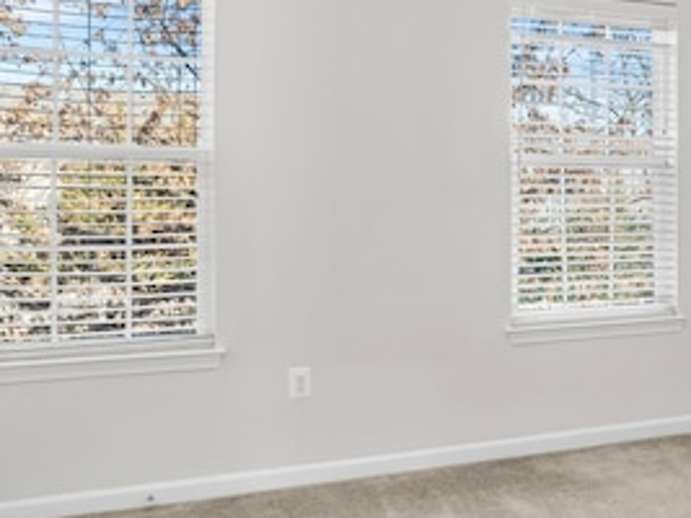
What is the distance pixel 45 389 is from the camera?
334 cm

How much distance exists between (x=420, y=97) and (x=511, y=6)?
2.07ft

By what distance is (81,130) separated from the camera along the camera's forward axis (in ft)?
10.8

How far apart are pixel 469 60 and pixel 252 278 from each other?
136cm

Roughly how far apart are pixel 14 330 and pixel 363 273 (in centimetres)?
133

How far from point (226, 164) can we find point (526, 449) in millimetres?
1887

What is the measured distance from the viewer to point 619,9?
3716mm

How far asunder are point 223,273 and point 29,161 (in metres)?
0.82

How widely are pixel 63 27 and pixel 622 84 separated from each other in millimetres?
2499

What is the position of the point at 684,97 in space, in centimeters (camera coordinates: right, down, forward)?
(174, -83, 382)

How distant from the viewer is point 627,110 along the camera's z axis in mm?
3821

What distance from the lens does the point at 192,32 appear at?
335 cm

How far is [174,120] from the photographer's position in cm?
335

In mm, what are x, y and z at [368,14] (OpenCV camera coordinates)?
(112, -1065, 3447)

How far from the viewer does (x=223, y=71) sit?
3349 millimetres

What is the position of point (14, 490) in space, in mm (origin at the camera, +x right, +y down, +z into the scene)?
(-1192, 850, 3344)

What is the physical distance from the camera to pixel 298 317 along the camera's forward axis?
3.49m

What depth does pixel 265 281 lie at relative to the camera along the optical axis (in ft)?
11.3
